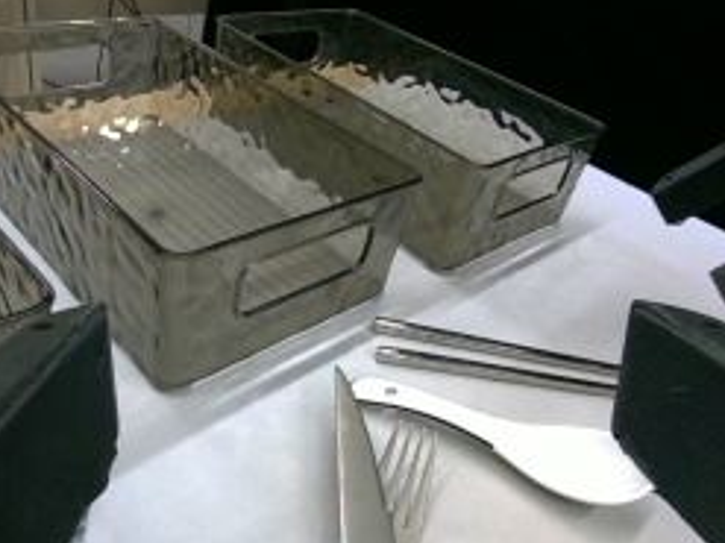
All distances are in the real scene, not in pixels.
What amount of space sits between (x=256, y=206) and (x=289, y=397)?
164 millimetres

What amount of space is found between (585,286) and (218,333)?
26.1cm

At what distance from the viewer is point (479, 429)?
0.28 metres

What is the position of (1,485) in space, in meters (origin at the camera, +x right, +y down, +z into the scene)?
(-0.037, 0.022, 0.061)

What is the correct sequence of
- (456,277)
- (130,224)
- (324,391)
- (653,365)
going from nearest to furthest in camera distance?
(653,365) → (130,224) → (324,391) → (456,277)

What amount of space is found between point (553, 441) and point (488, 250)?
0.17m

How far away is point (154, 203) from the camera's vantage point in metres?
0.39

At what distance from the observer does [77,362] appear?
0.08 metres

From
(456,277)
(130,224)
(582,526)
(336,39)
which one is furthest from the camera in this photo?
(336,39)

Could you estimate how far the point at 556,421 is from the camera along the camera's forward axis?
319mm

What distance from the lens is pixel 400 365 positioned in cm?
32.6

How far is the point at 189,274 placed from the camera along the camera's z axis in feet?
0.79

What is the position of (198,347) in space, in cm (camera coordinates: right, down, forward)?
(-7.1, 3.3, 27.0)

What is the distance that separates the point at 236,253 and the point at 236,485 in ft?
0.30

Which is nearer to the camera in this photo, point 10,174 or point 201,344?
point 201,344

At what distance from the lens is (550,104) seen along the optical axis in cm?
48.2

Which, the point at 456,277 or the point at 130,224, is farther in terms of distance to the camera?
the point at 456,277

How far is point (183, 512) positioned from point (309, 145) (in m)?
0.23

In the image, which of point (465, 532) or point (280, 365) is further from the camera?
point (280, 365)

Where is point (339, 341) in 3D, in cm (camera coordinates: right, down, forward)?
(-1.3, 3.7, 33.0)

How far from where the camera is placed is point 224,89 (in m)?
0.43

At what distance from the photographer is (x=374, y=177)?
1.156 feet
